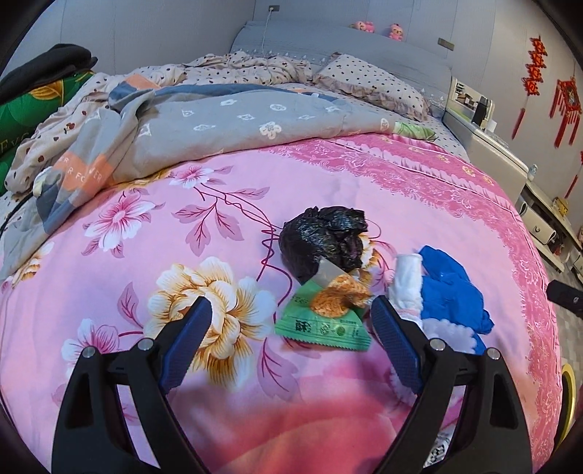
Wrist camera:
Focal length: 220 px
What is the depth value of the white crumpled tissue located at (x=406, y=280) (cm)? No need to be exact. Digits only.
16
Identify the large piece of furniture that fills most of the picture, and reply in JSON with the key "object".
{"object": "bed"}
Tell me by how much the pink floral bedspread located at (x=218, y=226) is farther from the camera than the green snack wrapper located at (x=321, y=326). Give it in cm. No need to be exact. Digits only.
8
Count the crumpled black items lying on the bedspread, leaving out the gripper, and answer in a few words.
Just one.
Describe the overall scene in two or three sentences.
A bed with a pink floral cover fills most of the view, with a few crumpled items lying in the middle of it, including black, green, white and blue ones. A grey patterned quilt and a pillow are at the far end, and red decorations hang on the right. The dark gripper fingers show along the bottom edge.
